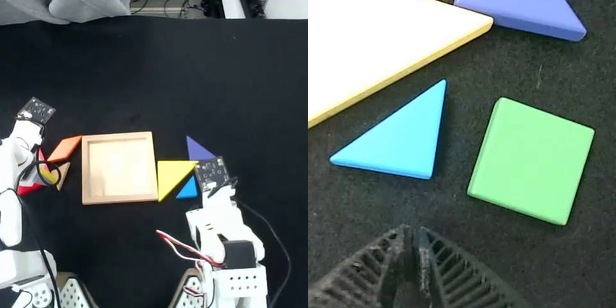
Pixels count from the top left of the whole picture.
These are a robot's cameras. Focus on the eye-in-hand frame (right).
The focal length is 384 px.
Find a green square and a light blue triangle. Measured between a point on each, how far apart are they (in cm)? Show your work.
Green square: at (532, 160), depth ≈ 13.0 cm
Light blue triangle: at (401, 140), depth ≈ 12.8 cm
Gap across the image ≈ 4.5 cm
Depth gap = 13.0 - 12.8 = 0.2 cm
Distance = √(gap across the image² + depth gap²) = √(4.5² + 0.2²) = 4.5 cm
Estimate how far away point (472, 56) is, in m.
0.14
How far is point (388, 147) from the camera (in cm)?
12.8
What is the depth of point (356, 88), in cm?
13.1
